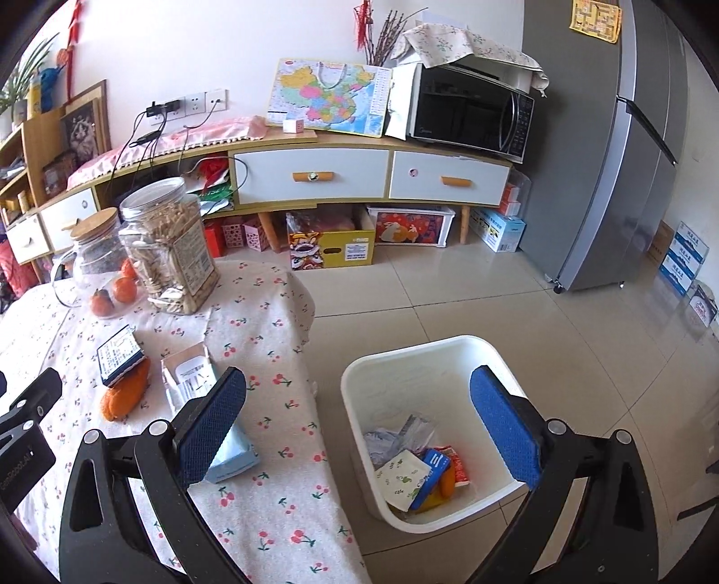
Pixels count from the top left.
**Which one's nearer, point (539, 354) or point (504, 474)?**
Point (504, 474) is closest.

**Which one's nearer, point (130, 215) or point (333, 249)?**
Point (130, 215) is closest.

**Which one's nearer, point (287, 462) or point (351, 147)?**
Point (287, 462) is closest.

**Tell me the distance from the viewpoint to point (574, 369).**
Roughly 633 millimetres.

